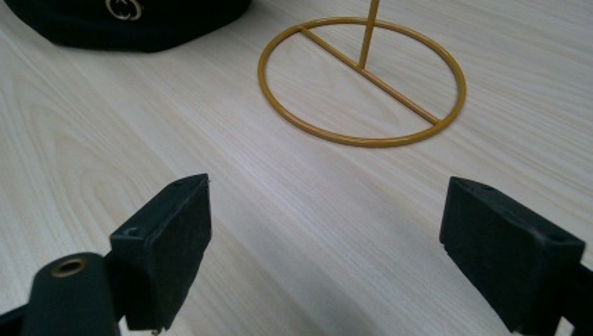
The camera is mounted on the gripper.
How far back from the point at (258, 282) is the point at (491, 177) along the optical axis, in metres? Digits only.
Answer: 0.042
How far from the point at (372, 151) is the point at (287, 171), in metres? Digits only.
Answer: 0.056
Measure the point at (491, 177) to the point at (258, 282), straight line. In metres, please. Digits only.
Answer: 0.152
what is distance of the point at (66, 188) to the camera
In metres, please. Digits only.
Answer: 0.171
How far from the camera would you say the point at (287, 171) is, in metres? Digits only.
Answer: 0.182
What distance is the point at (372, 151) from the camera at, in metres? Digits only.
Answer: 0.194
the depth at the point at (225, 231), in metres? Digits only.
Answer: 0.158
